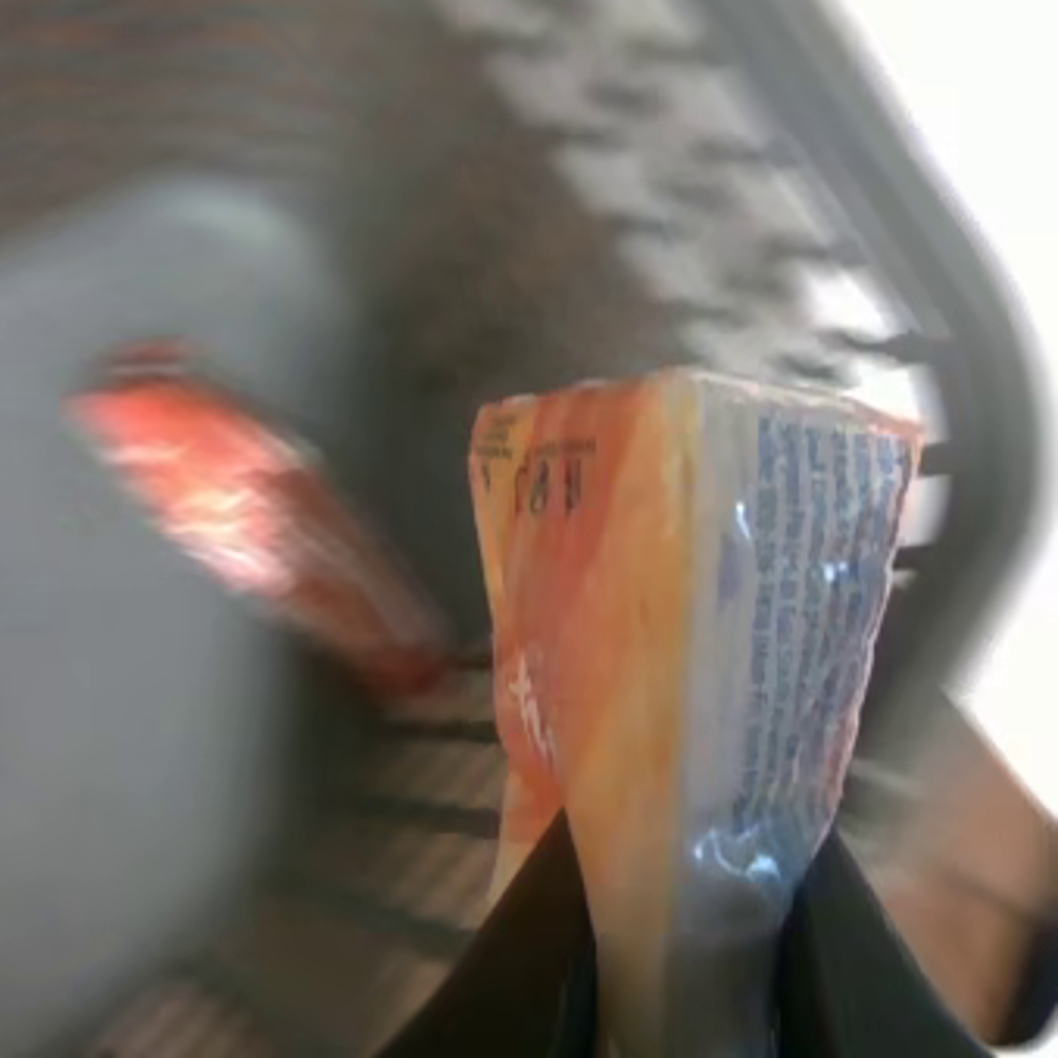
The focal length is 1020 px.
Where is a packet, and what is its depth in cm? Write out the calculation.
Location: (681, 491)
Edges: (590, 914), (712, 375)
Size in pixels = sqrt((712 - 590)^2 + (914 - 375)^2) = 553 px
Real size: about 3.8 cm
Depth = focal length * real size / size in pixels = 1020 * 3.8 / 553 = 7.0 cm
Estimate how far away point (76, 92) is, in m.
0.318
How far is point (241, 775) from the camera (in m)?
0.368
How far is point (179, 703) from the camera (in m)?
0.364
